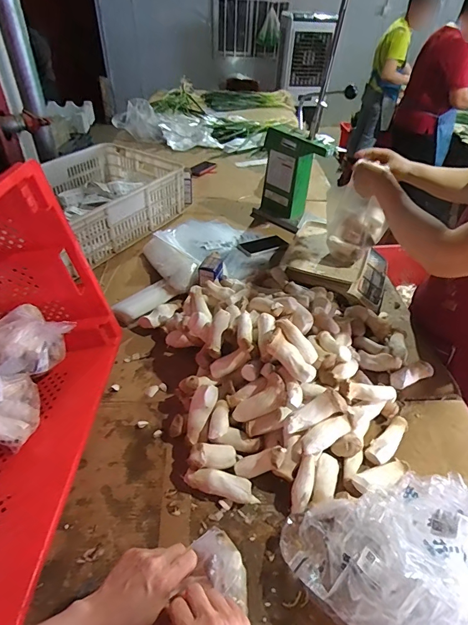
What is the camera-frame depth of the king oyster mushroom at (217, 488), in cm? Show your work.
Edges: (183, 476), (259, 501)
Physical size parallel to the image plane ≈ 13.5 cm
Size in pixels = √((259 - 183)² + (501 - 476)²) = 80 px
Focal length ≈ 370 px
Depth = focal length · physical size / size in pixels = 370 · 13.5 / 80 = 62.4 cm
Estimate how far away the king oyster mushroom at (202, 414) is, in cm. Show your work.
Edges: (214, 385), (188, 441)
Physical size parallel to the image plane ≈ 11.4 cm
Size in pixels = √((214 - 188)² + (441 - 385)²) = 62 px
Depth = focal length · physical size / size in pixels = 370 · 11.4 / 62 = 68.0 cm
